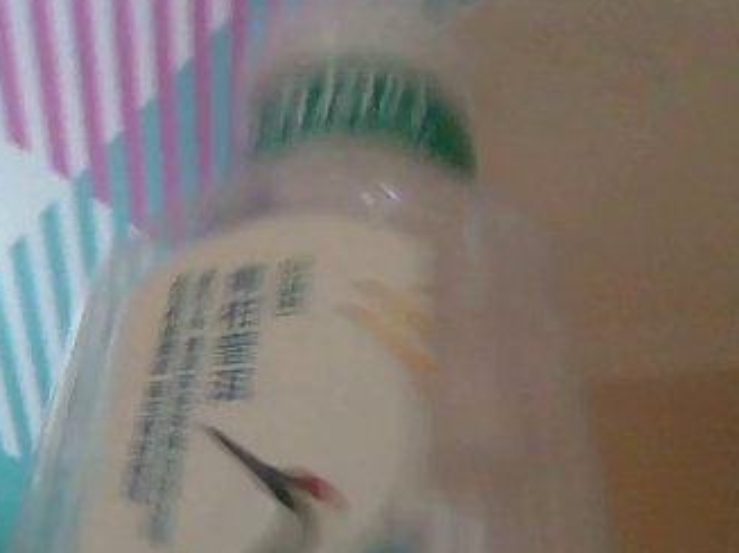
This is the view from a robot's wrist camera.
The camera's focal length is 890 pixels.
1. Compute the depth of the point at column 649, row 57 in camera coordinates. In centimetres, please. Format: JSON
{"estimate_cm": 25}
2. Hey, which is nearer the camera, the point at column 611, row 127 or the point at column 91, row 64? Format: JSON
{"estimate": "point at column 91, row 64"}
3. Check: the point at column 136, row 84 nearer than 10 centimeters to camera? Format: JSON
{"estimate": false}
4. Find the depth of the point at column 629, row 25. In centimetres, please. Format: JSON
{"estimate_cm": 24}
